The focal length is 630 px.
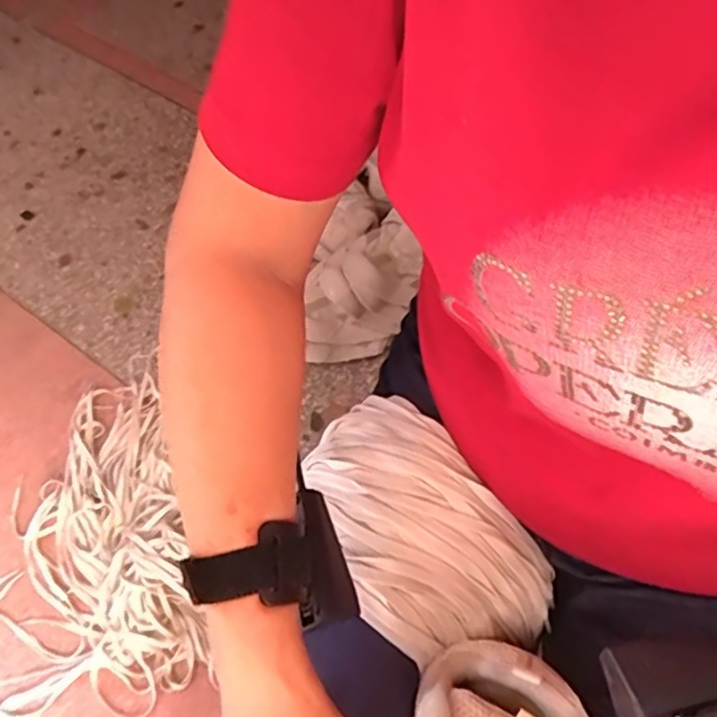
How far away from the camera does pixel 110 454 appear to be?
0.918 meters

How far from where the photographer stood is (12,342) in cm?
105.3

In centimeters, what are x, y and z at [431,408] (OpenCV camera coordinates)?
(4.9, 3.4, 43.0)

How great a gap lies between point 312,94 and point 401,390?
0.241m

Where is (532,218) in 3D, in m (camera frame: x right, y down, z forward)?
(0.052, -0.042, 0.190)

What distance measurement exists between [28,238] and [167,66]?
0.572 metres

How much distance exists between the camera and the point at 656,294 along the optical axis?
0.596 ft

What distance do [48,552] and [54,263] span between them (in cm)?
54.2

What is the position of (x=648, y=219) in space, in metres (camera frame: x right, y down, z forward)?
(0.079, -0.038, 0.173)

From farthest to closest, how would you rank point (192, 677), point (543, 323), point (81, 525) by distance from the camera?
point (81, 525) > point (192, 677) > point (543, 323)

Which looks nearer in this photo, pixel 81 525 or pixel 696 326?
pixel 696 326

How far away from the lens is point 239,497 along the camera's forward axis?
278mm

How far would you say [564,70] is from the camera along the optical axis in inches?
6.97

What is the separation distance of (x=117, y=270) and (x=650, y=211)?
3.575 ft

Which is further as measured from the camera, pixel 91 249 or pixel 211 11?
pixel 211 11

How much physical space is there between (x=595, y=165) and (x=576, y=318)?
4.6 cm

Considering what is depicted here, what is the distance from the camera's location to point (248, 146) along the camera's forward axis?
265mm

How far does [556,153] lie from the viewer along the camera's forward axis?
183 millimetres

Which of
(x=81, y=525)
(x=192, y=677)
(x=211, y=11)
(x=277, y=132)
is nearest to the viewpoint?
(x=277, y=132)

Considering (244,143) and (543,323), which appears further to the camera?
(244,143)

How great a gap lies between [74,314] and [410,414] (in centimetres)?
84.1

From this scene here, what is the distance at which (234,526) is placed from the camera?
0.275m

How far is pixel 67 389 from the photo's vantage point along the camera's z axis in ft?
3.240
